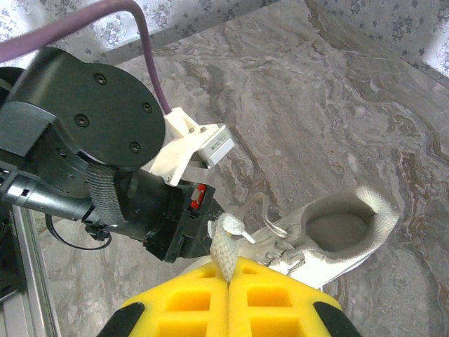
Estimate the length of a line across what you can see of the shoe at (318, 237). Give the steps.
Physical size ≈ 8.5 cm
Edges: (316, 200), (322, 285)
Size in pixels = √((322 - 316)² + (285 - 200)²) = 85 px
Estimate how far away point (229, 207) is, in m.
0.388
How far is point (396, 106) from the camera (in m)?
0.471
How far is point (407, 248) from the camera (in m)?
0.346
